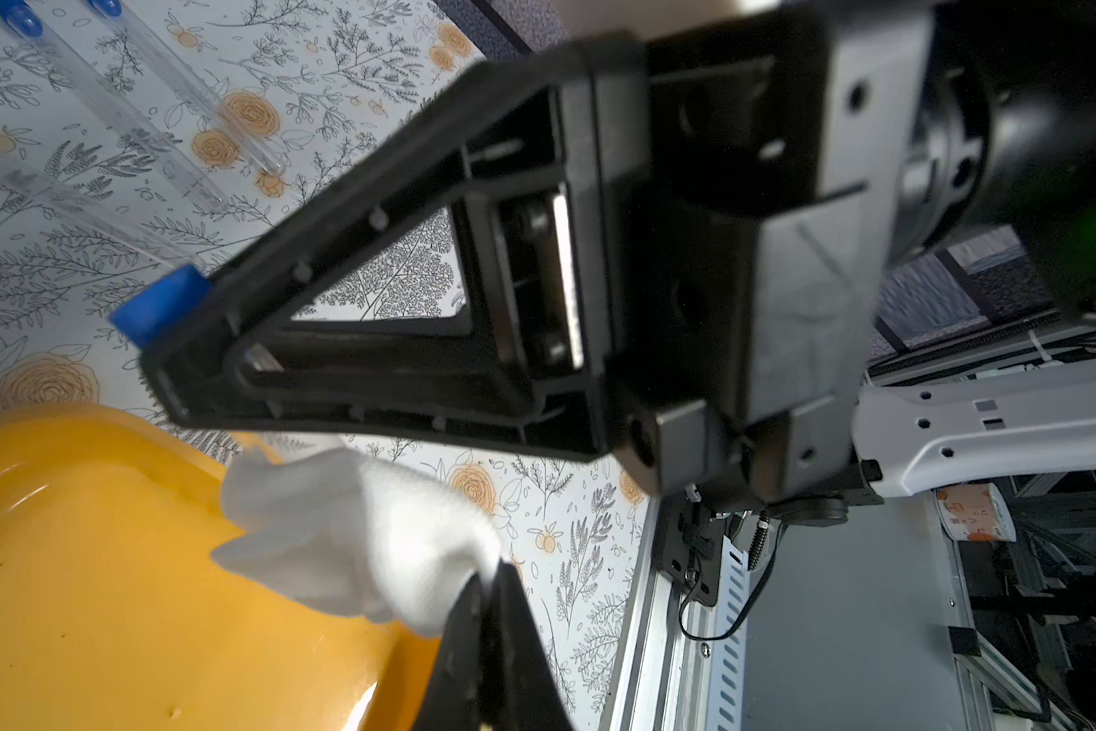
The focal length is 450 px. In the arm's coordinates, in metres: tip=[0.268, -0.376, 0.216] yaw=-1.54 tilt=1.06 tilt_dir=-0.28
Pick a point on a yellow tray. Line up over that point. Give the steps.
Yellow tray: at (11, 555)
Spot straight below the gripper: (310, 592)
Gap right in the image ≈ -0.126 m
Gap up in the image ≈ 0.013 m
Image right, in the arm's axes = (cos(yaw), sin(yaw)) = (cos(-1.54), sin(-1.54)) = (0.031, -1.000)
Image up, in the arm's axes = (-sin(yaw), cos(yaw)) = (1.000, 0.031)
Move = gap right * image right + gap up * image up = -0.126 * (0.031, -1.000) + 0.013 * (1.000, 0.031) = (0.009, 0.126) m
New position = tip + move = (0.268, -0.376) + (0.009, 0.126) = (0.277, -0.250) m
Distance to move = sqrt(0.009^2 + 0.126^2) = 0.126 m
Lined up already (within 0.02 m)? 0.126 >= 0.02, so no
